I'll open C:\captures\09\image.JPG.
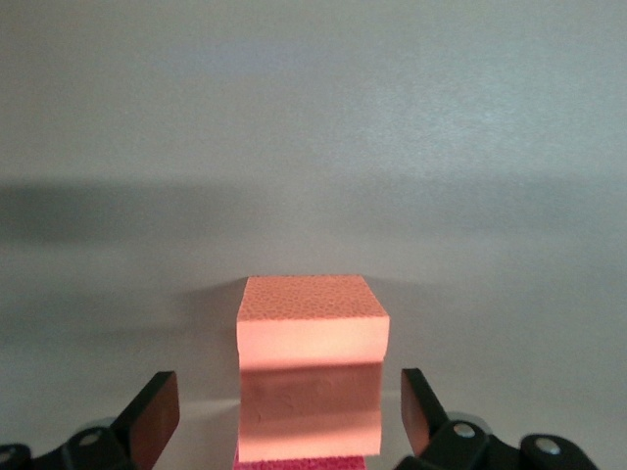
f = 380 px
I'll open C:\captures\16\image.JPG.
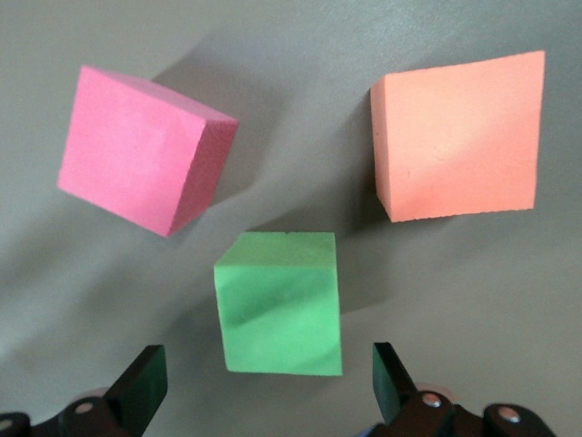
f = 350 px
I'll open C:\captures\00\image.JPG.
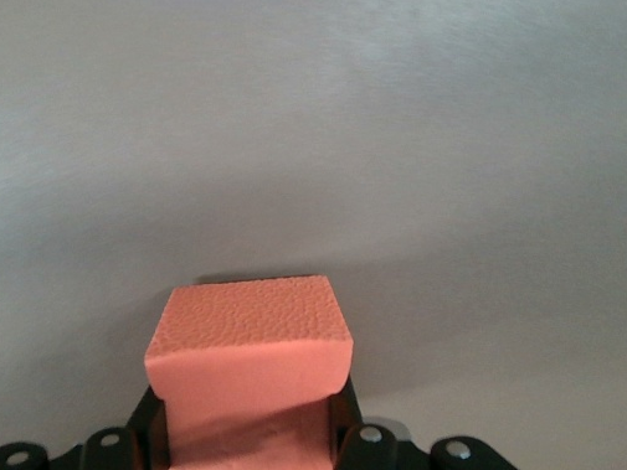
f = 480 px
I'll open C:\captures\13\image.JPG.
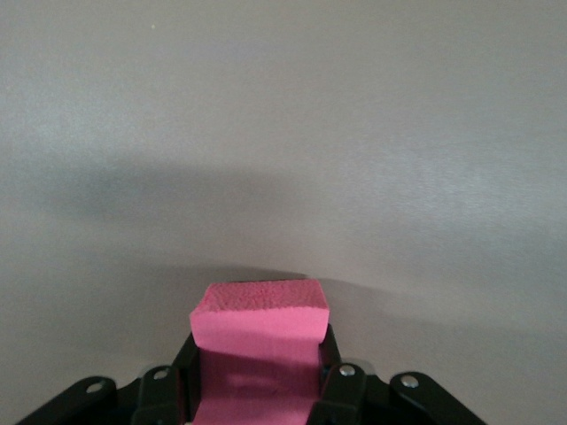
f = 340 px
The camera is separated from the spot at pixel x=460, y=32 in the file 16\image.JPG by 18.2 cm.
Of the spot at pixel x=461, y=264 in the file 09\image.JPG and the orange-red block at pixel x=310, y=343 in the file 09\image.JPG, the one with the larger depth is the spot at pixel x=461, y=264 in the file 09\image.JPG.
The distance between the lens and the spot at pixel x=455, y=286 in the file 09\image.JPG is 20.8 cm.
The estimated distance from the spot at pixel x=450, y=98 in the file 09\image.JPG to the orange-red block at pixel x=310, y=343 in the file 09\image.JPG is 13.8 cm.
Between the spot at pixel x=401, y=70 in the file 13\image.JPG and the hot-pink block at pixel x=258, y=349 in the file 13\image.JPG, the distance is 16.3 cm.
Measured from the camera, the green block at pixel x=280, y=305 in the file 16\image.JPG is 17.1 cm away.
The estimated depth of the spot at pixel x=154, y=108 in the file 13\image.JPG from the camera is 19.8 cm.
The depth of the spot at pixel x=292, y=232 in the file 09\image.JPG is 19.6 cm.
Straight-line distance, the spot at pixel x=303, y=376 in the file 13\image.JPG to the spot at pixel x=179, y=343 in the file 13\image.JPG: 10.5 cm.
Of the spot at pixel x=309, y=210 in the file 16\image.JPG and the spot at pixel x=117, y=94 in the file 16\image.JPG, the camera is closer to the spot at pixel x=117, y=94 in the file 16\image.JPG.
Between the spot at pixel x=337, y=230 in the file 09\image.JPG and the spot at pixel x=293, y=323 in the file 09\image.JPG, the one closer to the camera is the spot at pixel x=293, y=323 in the file 09\image.JPG.
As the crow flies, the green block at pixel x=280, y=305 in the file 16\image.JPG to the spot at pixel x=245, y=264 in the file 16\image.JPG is 2.6 cm.
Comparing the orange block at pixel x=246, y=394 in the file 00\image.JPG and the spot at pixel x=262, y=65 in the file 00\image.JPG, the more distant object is the spot at pixel x=262, y=65 in the file 00\image.JPG.
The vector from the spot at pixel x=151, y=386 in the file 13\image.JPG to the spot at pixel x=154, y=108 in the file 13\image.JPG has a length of 15.1 cm.
